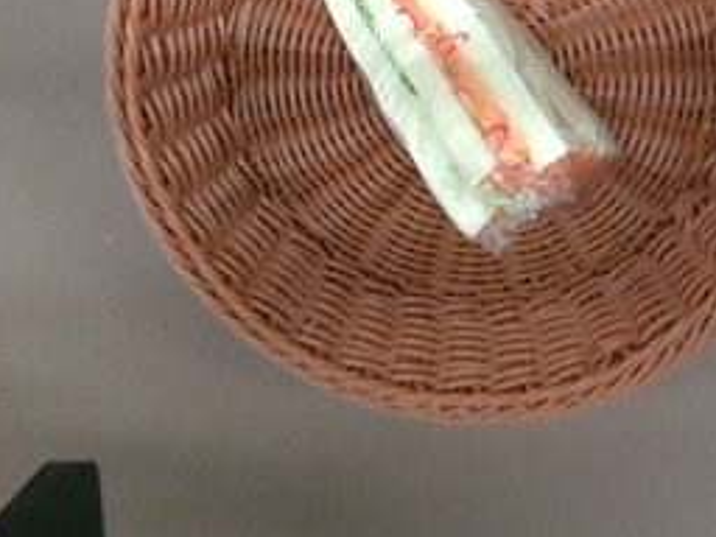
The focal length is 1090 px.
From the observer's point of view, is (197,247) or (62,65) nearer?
(197,247)

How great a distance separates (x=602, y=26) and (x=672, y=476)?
231 millimetres

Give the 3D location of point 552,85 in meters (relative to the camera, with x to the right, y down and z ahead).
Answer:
(0.072, -0.068, 0.394)

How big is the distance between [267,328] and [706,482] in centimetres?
23.1

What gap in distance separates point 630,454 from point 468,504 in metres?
0.09

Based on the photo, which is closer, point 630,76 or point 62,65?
point 630,76

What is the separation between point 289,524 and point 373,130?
218 mm

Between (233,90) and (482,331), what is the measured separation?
155mm

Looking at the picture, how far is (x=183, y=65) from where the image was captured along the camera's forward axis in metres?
0.46

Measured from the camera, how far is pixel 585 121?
403 mm

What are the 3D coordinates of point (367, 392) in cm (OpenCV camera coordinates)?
(0.5, 5.3, 48.2)

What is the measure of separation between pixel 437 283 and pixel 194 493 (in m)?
0.18

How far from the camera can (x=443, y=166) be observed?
1.220 ft

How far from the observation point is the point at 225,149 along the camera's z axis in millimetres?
489

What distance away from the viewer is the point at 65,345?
1.843ft

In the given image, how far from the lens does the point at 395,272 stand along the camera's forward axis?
1.660 ft

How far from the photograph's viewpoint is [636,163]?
46.2 cm

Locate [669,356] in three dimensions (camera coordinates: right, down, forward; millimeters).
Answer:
(131, 37, 452)

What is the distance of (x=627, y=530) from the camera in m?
0.55

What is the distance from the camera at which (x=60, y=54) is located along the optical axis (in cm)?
50.7
